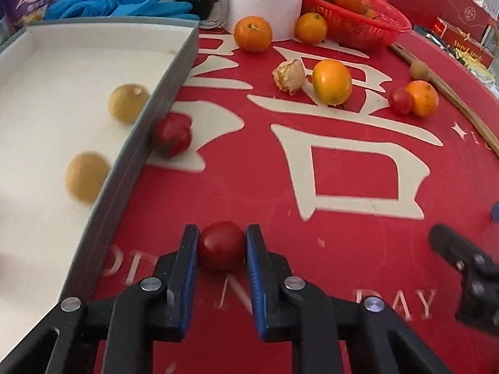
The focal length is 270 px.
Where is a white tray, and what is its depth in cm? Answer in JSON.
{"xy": [36, 106], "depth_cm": 17.6}
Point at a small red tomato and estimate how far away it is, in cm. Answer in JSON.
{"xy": [221, 241], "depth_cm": 11.0}
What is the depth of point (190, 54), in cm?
19.1
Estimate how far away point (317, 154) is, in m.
0.167
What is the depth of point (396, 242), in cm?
13.2
